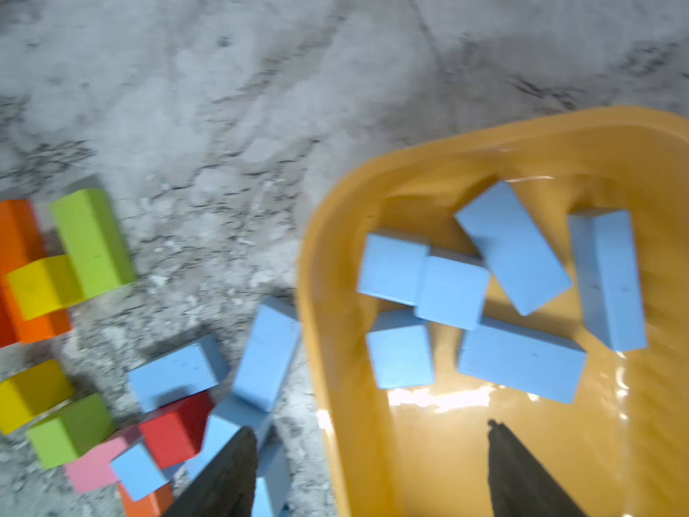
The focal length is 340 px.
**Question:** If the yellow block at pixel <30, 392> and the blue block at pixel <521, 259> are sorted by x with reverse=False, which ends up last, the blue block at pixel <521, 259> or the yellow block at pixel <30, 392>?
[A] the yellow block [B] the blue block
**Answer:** B

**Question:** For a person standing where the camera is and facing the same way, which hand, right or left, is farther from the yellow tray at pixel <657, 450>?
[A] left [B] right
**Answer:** A

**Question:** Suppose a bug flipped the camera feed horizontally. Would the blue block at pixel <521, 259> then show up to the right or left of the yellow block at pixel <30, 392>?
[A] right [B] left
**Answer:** B

